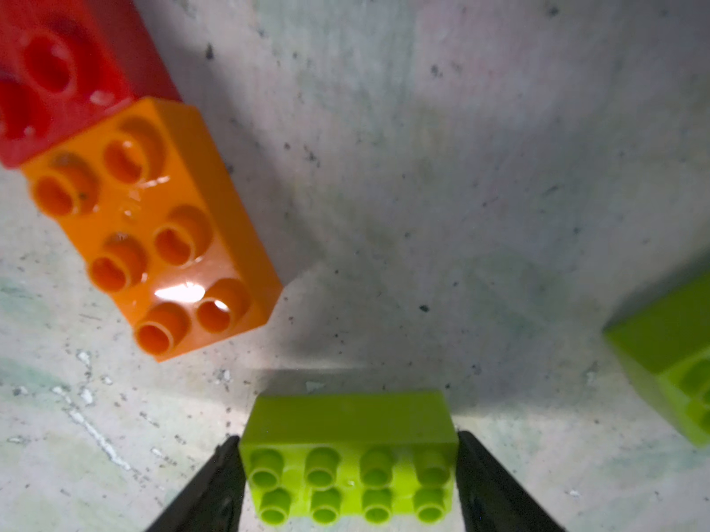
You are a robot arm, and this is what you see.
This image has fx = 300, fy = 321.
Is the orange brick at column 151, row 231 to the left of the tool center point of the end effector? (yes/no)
Yes
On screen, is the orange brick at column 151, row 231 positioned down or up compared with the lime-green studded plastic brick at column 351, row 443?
Up
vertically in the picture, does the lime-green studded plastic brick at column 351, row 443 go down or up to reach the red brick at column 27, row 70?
Up
